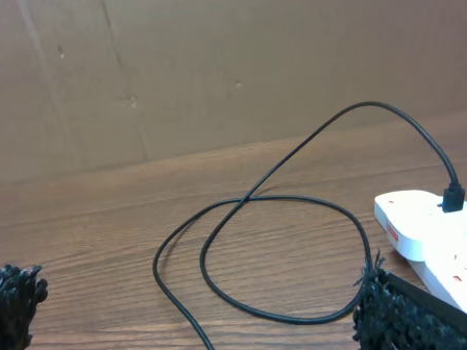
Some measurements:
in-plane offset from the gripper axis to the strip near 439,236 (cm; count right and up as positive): (19.1, -9.7)
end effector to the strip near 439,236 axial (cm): 15.0
